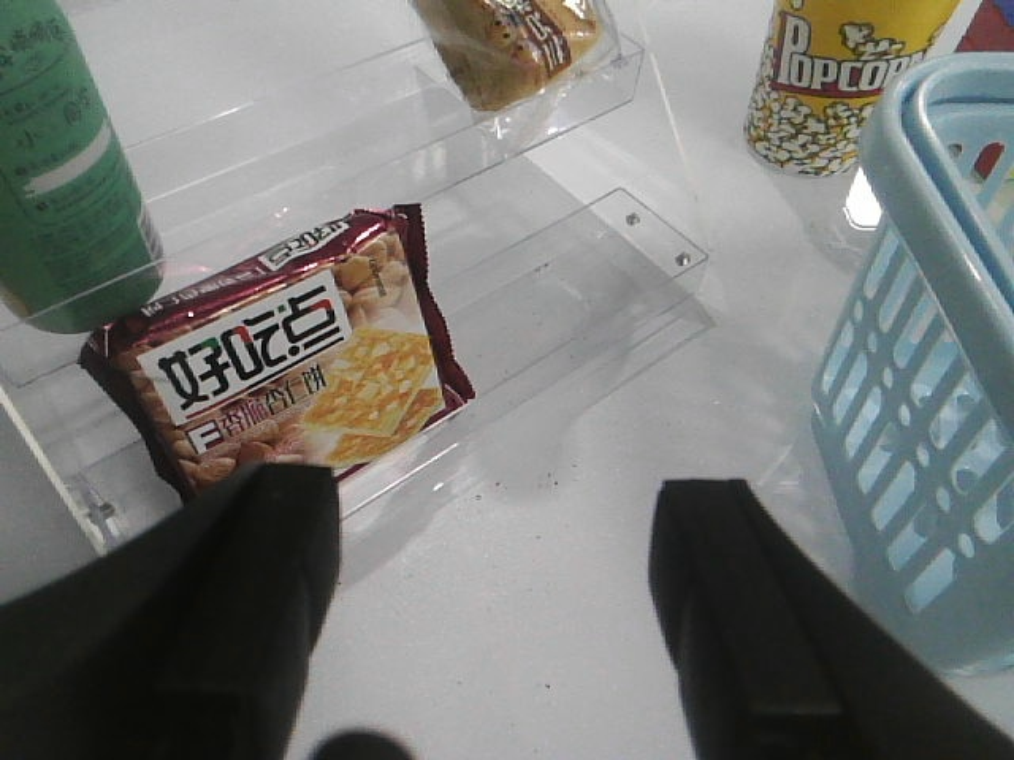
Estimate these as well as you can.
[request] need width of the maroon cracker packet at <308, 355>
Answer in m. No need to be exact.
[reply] 0.13 m.
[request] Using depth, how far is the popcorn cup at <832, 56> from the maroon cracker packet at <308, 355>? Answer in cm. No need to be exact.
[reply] 37 cm.
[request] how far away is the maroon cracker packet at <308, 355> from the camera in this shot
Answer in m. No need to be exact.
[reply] 0.33 m.
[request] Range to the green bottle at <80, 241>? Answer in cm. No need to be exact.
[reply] 29 cm.
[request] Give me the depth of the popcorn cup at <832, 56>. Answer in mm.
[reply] 481 mm.
